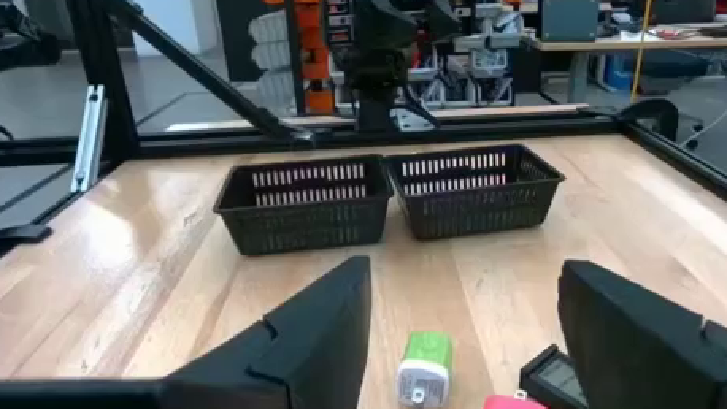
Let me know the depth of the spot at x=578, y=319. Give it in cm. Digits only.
9.0
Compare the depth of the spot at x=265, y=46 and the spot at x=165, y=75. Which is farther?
spot at x=165, y=75
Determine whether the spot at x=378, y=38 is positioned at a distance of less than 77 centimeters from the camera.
yep
